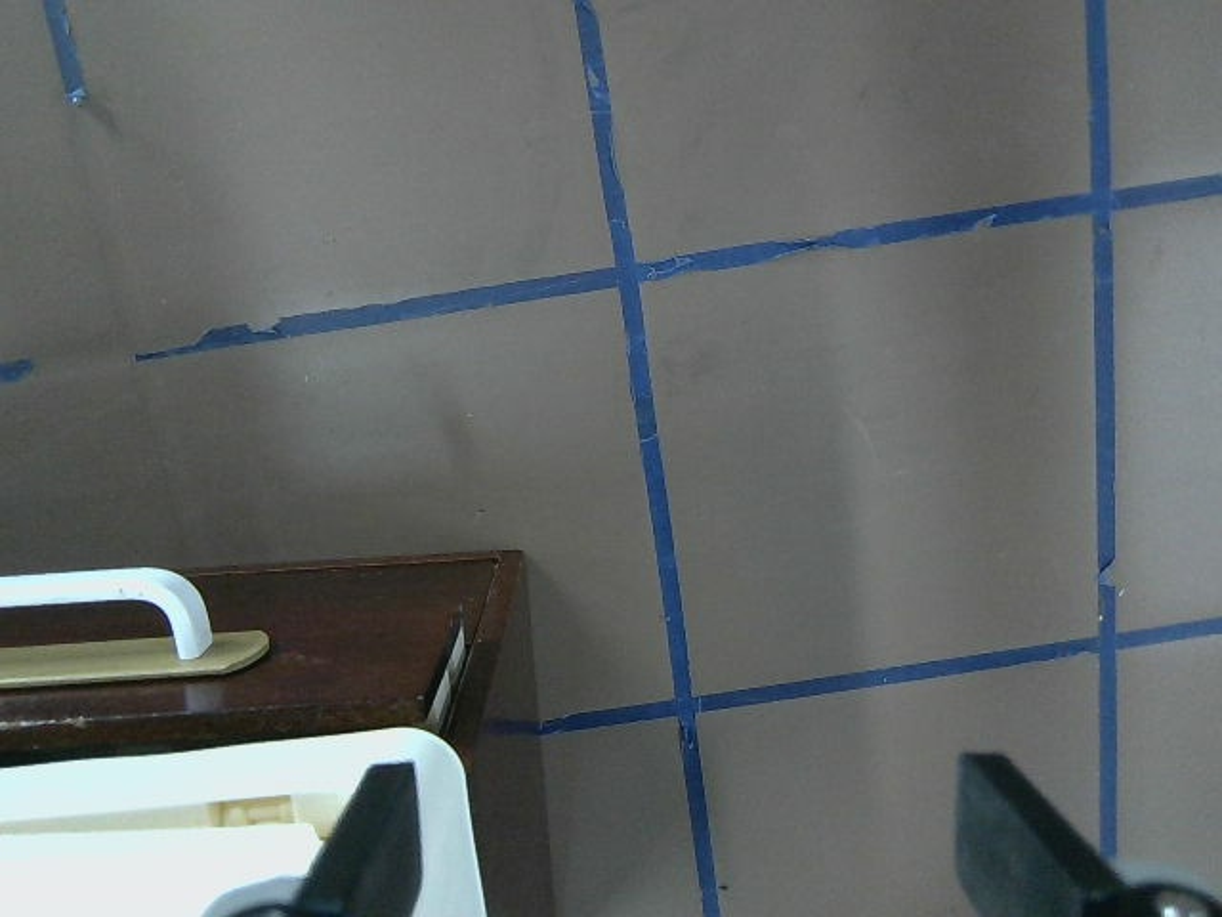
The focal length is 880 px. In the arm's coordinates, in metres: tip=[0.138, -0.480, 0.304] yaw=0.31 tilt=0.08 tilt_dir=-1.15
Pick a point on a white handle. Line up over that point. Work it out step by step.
White handle: at (134, 583)
Going straight down, the gripper lands at: (634, 467)
Gap right in the image ≈ -0.196 m
Gap up in the image ≈ -0.018 m
Image right, in the arm's axes = (cos(yaw), sin(yaw)) = (cos(0.31), sin(0.31)) = (0.952, 0.305)
Image up, in the arm's axes = (-sin(yaw), cos(yaw)) = (-0.305, 0.952)
Move = gap right * image right + gap up * image up = -0.196 * (0.952, 0.305) + (-0.018) * (-0.305, 0.952) = (-0.181, -0.077) m
Target = tip + move = (0.138, -0.480) + (-0.181, -0.077) = (-0.043, -0.557) m
Distance to move = sqrt((-0.181)^2 + (-0.077)^2) = 0.197 m
Lined up to begin with (within 0.02 m)? 0.197 >= 0.02, so no
